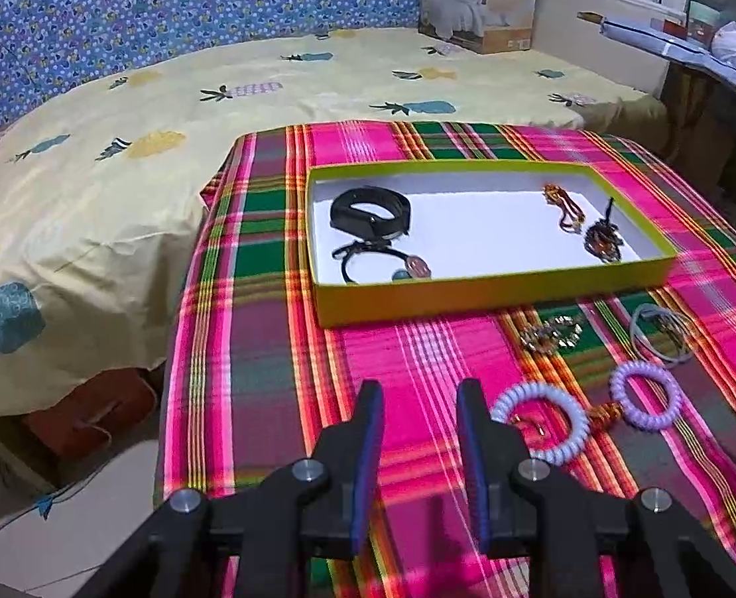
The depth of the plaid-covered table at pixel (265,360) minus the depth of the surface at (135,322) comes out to -24.9 centimeters.
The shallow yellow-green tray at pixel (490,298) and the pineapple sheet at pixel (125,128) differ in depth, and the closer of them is the shallow yellow-green tray.
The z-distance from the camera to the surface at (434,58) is 113.1 centimeters.
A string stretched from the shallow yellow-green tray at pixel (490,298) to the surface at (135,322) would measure 44.8 centimeters.
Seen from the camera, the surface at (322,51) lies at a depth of 115.4 centimeters.
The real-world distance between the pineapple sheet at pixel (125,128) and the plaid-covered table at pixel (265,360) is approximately 75.9 centimeters.
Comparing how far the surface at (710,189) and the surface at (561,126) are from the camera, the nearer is the surface at (561,126).
